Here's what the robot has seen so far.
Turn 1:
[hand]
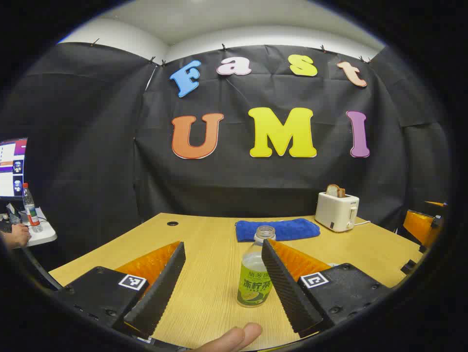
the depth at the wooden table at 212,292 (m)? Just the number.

0.226

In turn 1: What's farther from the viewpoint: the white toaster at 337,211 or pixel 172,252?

white toaster at 337,211

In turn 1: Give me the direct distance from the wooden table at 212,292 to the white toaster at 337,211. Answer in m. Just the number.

0.528

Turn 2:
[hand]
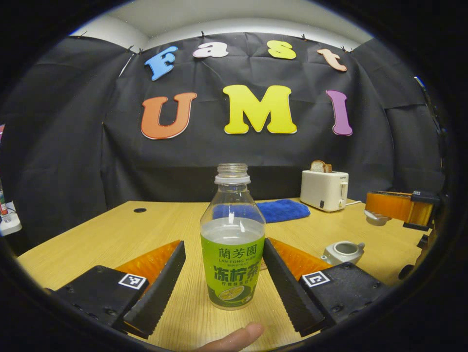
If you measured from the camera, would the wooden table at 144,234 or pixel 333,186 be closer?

wooden table at 144,234

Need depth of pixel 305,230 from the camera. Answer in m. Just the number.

0.358

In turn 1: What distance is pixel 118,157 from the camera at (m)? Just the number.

0.645

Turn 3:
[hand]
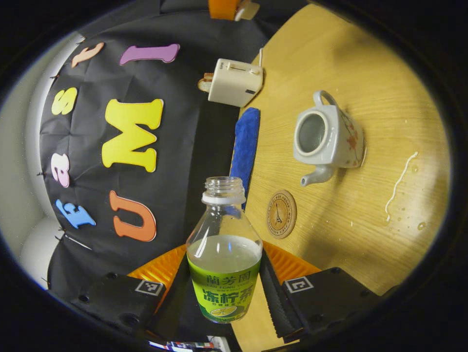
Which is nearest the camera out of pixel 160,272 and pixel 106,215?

pixel 160,272

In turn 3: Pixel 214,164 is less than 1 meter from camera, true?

Yes.

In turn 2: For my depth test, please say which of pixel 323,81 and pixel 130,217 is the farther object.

pixel 323,81

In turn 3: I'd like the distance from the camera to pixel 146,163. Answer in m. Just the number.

0.535

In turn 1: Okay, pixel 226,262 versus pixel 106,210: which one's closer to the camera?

pixel 226,262

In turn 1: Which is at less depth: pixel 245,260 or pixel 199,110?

pixel 245,260

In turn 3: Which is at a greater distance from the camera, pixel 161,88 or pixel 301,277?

pixel 161,88

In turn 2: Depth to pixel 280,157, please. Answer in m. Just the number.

0.631

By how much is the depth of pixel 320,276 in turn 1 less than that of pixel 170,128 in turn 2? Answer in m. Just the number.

0.556

